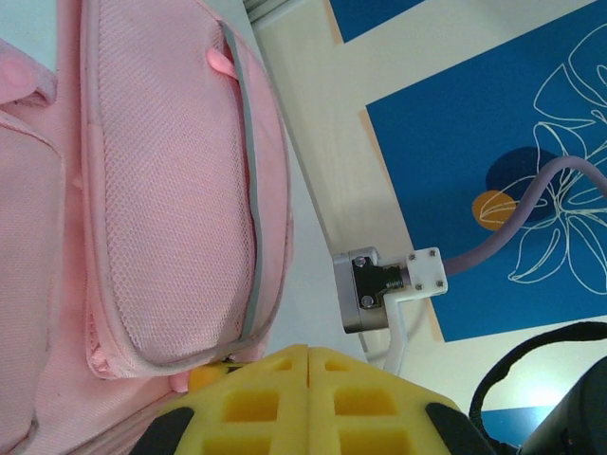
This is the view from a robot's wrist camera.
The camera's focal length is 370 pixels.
[INFO] camera depth of point x=530, y=363: 22.6 inches
[INFO] camera depth of point x=293, y=213: 21.7 inches
[INFO] camera depth of point x=570, y=212: 20.9 inches
[INFO] camera depth of point x=565, y=405: 4.0 inches
[INFO] camera depth of point x=101, y=39: 6.7 inches
[INFO] camera depth of point x=175, y=45: 8.3 inches
[INFO] 3D distance between point x=530, y=363 and point x=175, y=45: 25.3 inches
[INFO] depth at point x=406, y=236: 24.6 inches
